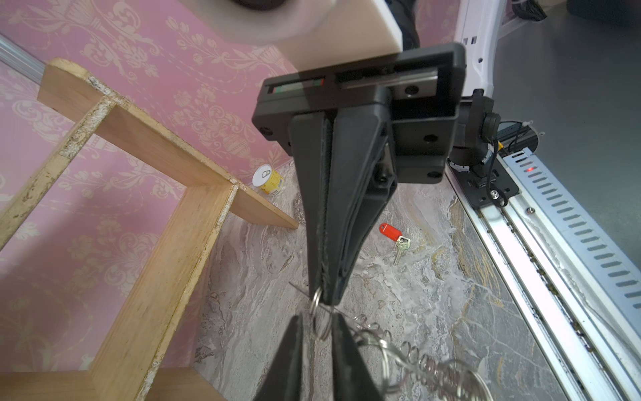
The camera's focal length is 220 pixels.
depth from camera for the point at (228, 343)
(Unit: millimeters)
546 millimeters
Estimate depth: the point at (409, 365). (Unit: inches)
13.0 inches
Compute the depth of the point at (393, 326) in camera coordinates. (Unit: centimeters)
37.8 centimeters
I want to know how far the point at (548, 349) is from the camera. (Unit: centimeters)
28.0 centimeters
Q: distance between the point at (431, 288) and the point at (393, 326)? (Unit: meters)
0.089 meters
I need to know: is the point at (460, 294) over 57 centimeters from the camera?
no
